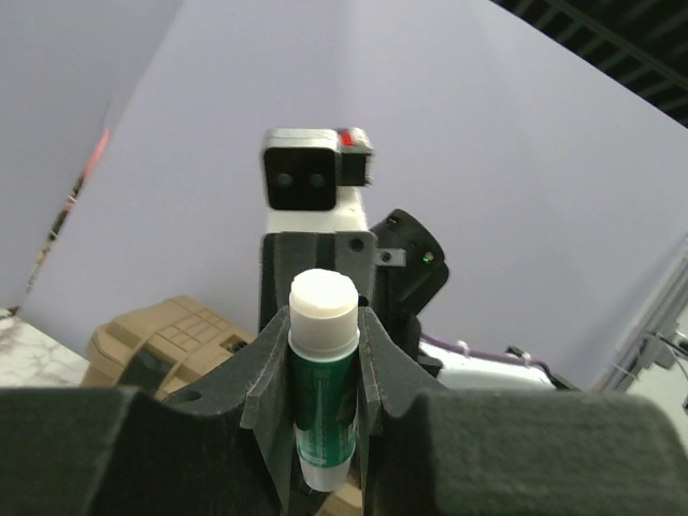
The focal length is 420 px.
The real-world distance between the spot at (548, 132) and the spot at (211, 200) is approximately 63.1 centimeters.
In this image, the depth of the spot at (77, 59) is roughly 66.1 centimeters.
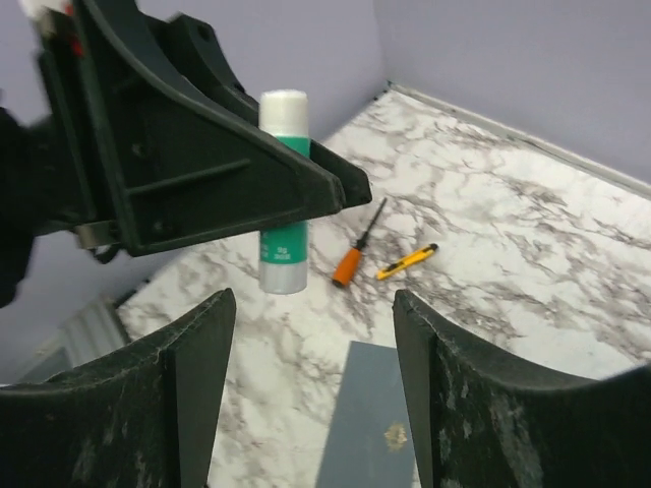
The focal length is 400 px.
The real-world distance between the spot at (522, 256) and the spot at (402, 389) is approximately 25.6 centimeters.
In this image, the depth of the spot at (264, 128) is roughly 14.2 centimeters.
